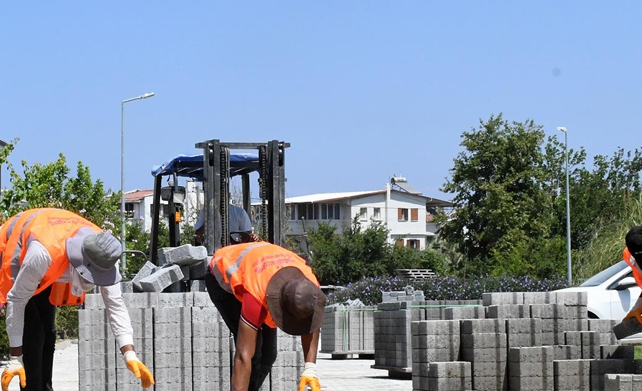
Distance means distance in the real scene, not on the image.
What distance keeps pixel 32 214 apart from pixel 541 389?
453cm

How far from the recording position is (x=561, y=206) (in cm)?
5721

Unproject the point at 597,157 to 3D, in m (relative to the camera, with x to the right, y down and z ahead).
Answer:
(12.93, -1.78, 57.10)

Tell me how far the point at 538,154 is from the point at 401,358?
1933 inches

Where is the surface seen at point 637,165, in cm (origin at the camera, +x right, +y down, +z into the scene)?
(1470, -139, 5685)

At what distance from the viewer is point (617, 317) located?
62.6 ft

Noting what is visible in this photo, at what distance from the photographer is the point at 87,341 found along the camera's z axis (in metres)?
10.2

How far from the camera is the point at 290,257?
344 inches

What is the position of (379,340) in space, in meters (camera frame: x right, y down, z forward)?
(0.87, 2.20, 18.04)

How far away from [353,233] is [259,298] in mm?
65708

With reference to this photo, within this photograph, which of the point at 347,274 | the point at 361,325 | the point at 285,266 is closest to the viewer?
the point at 285,266

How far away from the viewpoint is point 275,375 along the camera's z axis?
9.91 m

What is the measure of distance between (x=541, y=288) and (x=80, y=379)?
19.7 metres

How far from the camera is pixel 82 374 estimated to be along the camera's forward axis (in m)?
10.2

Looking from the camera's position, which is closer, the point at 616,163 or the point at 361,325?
the point at 361,325

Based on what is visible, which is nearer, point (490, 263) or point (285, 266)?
point (285, 266)

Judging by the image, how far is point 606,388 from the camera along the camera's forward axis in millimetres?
10221

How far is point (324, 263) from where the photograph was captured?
238ft

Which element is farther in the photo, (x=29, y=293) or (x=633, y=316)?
(x=633, y=316)

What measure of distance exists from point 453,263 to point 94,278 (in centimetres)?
5809

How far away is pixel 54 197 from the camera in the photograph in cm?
2529

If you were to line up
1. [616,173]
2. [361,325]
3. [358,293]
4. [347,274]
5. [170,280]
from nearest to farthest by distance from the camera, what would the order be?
1. [170,280]
2. [361,325]
3. [358,293]
4. [616,173]
5. [347,274]

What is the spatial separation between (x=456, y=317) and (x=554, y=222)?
44.6m
